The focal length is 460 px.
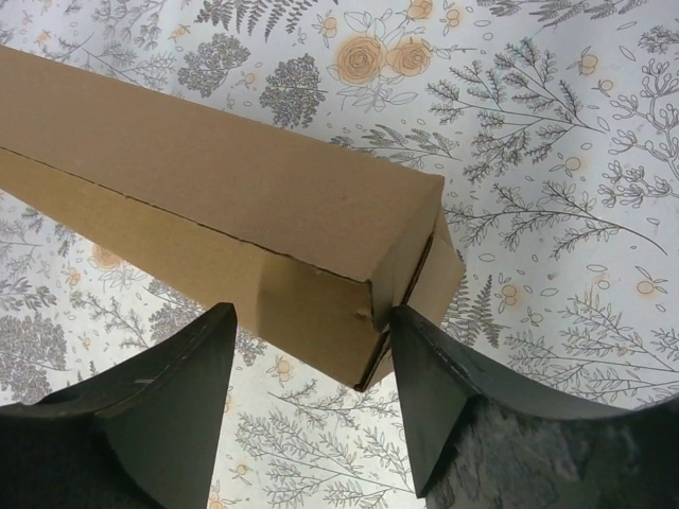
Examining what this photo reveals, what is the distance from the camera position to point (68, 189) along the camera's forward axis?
20.5cm

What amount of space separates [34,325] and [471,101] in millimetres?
467

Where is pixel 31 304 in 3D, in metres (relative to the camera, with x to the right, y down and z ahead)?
(-0.324, 0.053, 0.460)

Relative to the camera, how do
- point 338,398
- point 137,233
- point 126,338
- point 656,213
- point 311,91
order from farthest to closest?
1. point 126,338
2. point 311,91
3. point 338,398
4. point 656,213
5. point 137,233

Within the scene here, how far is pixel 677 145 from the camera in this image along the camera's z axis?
0.966 ft

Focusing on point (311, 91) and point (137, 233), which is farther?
point (311, 91)

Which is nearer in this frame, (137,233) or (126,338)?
(137,233)

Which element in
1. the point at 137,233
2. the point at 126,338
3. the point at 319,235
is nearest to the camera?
the point at 319,235

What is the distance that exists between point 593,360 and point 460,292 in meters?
0.091

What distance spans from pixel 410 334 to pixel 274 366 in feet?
0.867

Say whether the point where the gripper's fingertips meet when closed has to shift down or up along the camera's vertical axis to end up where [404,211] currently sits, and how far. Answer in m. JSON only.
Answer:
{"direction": "up", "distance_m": 0.034}

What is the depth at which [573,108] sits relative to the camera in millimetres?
315

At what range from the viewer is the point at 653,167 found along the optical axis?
29.7 cm

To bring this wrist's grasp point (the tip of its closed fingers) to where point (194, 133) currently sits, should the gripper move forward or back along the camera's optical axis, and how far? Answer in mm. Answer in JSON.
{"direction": "forward", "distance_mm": 31}

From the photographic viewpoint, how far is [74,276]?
1.454 ft

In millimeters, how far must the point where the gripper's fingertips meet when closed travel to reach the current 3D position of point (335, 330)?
11

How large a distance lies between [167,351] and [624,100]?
32.7 cm

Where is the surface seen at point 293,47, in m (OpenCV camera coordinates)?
(-0.039, -0.175, 0.386)

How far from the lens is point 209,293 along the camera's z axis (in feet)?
0.592

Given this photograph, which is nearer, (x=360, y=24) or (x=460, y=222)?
(x=460, y=222)

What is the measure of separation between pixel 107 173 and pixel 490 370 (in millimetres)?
150

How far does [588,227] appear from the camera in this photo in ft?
1.003

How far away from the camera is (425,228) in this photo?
16.2 cm

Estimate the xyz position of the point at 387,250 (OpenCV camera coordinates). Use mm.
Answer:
(14, -1, 141)

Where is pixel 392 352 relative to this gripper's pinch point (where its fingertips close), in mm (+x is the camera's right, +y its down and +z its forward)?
(27, 13, 7)

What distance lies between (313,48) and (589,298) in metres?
0.281

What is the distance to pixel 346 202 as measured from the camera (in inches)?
6.04
